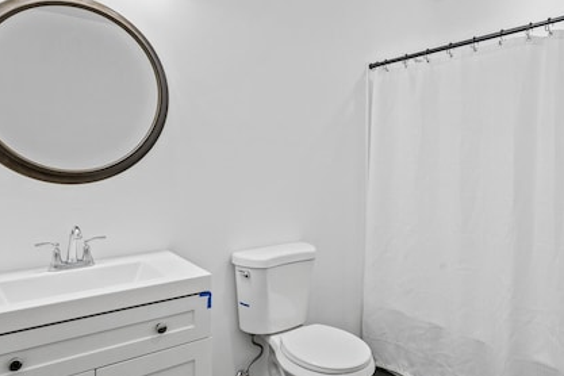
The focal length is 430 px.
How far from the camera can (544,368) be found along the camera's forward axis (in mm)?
1933

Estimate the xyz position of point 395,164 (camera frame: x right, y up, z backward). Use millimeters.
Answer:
(685, 144, -2578)

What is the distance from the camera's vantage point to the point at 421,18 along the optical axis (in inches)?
119

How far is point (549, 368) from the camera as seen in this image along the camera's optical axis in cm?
192

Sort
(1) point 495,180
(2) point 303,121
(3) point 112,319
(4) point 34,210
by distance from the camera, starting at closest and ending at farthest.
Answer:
(3) point 112,319 → (4) point 34,210 → (1) point 495,180 → (2) point 303,121

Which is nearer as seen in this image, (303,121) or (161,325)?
(161,325)

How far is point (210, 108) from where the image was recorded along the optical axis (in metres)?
2.13

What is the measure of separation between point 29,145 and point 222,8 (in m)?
1.08

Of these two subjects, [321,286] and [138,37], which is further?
[321,286]

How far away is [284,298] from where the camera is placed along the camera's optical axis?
2.20 meters

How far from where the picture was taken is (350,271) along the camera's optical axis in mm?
2769

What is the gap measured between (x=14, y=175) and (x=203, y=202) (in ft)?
2.57

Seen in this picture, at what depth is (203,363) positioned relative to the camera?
1667 mm

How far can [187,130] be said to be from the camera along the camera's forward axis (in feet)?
6.78

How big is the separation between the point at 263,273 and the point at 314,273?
54 centimetres

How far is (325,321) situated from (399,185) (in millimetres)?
929

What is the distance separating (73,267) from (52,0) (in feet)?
3.42

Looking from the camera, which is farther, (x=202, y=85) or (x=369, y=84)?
(x=369, y=84)

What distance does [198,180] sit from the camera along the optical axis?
2115 millimetres

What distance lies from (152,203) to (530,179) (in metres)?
1.74

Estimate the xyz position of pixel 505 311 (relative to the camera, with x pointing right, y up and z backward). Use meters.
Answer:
(1.07, -0.59, -2.06)

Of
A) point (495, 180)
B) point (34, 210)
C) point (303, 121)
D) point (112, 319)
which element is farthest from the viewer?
point (303, 121)

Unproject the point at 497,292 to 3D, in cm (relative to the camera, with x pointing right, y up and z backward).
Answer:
(105, -51, -210)
